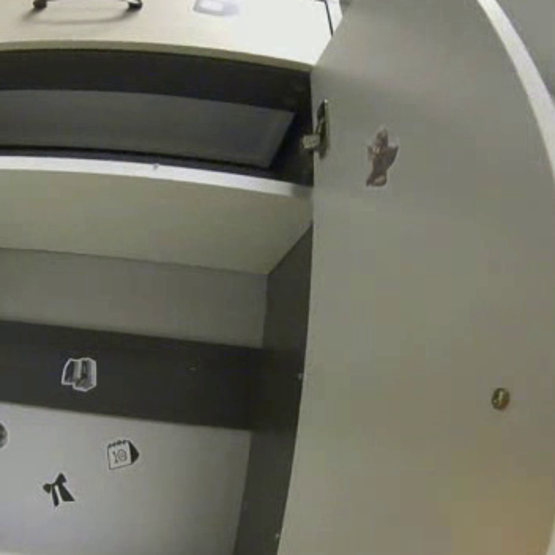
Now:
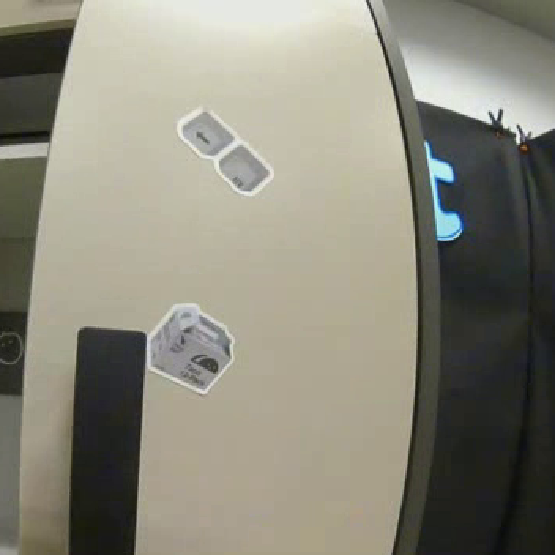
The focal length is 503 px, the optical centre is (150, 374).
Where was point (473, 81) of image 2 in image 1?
hidden
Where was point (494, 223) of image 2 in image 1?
hidden
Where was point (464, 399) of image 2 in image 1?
hidden
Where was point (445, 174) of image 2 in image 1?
hidden
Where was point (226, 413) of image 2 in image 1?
moved
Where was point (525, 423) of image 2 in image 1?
hidden
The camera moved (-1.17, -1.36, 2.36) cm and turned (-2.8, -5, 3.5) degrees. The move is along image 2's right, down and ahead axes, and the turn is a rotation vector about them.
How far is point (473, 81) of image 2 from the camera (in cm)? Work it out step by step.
Match in image 1: hidden, so can't triangulate
Depth by eye ≈ 98.6 cm
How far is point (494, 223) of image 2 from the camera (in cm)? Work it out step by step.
Match in image 1: hidden, so can't triangulate
Depth by eye ≈ 93.3 cm
